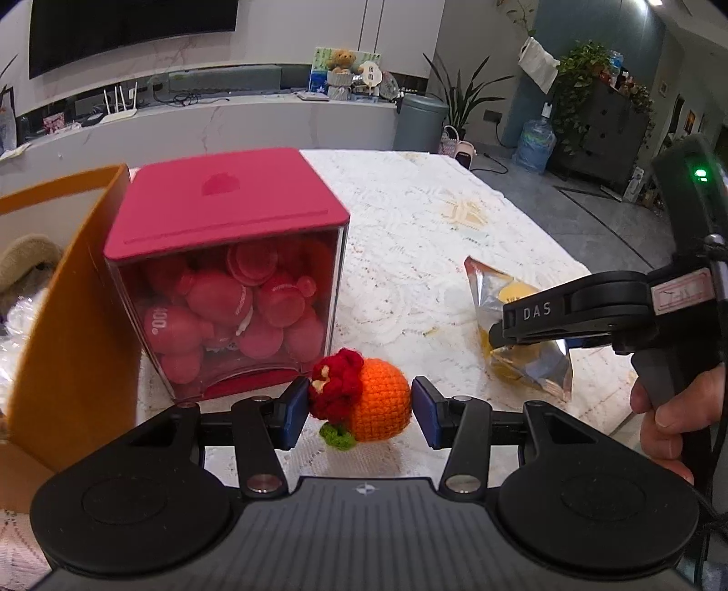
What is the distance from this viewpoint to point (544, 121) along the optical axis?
6.544ft

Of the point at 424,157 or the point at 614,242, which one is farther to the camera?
the point at 614,242

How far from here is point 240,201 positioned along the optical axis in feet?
0.53

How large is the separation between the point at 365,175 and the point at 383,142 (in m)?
1.42

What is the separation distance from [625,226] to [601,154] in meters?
0.78

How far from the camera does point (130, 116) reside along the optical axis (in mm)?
1167

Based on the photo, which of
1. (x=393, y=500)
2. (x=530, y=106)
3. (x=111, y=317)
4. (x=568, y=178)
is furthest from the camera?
(x=568, y=178)

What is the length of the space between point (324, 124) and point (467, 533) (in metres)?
1.82

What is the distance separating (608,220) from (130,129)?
9.583ft

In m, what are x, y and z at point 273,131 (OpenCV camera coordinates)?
(-0.459, -0.879, 1.508)

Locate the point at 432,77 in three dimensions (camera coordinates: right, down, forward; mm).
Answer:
(426, -1428, 1741)

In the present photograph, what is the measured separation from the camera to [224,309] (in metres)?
0.17

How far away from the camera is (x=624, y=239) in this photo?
1661 mm

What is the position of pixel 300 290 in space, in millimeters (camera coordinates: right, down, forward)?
(-35, -8, 188)

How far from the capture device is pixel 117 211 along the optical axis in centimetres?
17.4

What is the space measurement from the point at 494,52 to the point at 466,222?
7.004 ft

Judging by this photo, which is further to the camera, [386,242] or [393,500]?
[386,242]

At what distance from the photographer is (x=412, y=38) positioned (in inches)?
59.94

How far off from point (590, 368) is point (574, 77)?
2659 millimetres

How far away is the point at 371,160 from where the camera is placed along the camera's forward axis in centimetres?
56.7

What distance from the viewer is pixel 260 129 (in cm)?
147.5

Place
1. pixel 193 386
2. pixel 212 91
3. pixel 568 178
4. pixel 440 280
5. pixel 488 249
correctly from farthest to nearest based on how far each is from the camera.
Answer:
1. pixel 568 178
2. pixel 212 91
3. pixel 488 249
4. pixel 440 280
5. pixel 193 386

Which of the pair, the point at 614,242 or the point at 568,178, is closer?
the point at 614,242
